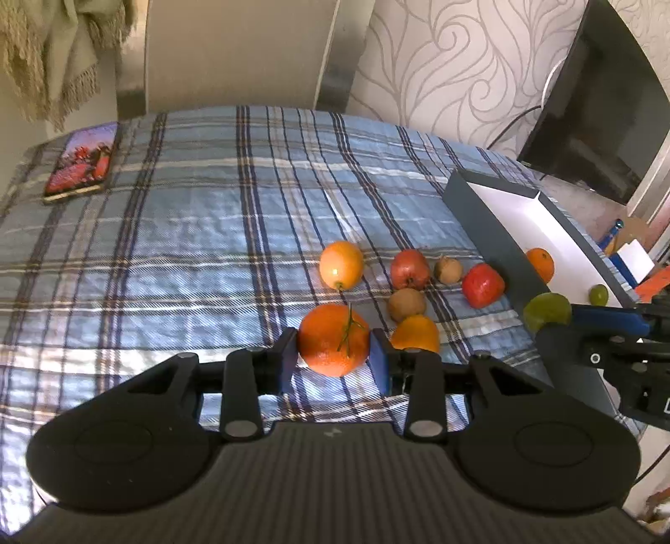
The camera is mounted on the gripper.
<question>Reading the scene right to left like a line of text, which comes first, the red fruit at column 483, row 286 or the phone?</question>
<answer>the red fruit</answer>
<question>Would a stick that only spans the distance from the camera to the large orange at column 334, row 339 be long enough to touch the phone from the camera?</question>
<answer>no</answer>
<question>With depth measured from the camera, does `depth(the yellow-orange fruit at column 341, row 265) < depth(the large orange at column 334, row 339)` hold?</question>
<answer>no</answer>
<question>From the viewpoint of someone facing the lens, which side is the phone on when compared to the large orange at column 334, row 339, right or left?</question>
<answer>right</answer>
